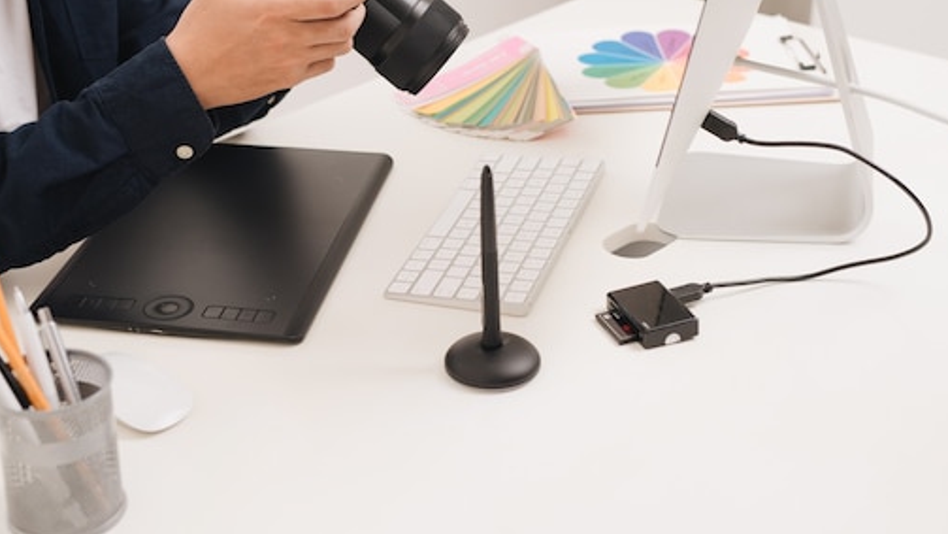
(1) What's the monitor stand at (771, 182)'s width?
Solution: 0.20 meters
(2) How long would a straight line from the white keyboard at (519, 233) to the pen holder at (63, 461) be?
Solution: 0.47 meters
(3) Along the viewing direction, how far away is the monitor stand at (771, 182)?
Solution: 1.77 meters
